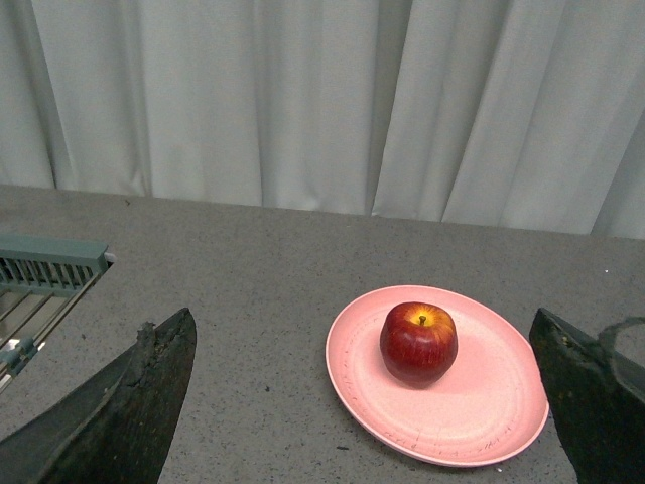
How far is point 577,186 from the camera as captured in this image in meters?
0.67

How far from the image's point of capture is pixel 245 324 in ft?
1.60

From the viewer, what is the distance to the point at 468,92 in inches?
23.97

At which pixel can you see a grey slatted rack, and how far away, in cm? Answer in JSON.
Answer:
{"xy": [40, 273], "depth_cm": 62.6}

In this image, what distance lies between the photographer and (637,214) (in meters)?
0.69

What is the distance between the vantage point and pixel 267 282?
0.56 metres

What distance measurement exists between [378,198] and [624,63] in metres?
0.40

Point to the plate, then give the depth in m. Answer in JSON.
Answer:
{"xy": [494, 404], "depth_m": 0.401}

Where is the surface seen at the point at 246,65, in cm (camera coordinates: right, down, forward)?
(-11.6, -28.1, 61.5)

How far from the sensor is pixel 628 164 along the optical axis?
65.9 centimetres

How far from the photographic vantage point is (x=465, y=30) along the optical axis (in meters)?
0.56

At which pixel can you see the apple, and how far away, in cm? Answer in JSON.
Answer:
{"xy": [418, 342], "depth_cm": 37.6}

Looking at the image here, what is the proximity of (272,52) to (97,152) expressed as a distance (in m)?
0.37

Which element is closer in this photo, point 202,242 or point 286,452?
point 286,452

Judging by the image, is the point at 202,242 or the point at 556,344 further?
the point at 202,242

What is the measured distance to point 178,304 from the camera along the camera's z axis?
516 millimetres

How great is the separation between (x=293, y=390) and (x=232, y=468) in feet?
0.31

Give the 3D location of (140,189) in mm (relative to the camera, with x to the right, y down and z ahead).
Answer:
(-349, -114, 773)

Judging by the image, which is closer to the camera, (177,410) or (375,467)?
(177,410)

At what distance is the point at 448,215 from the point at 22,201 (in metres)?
0.78
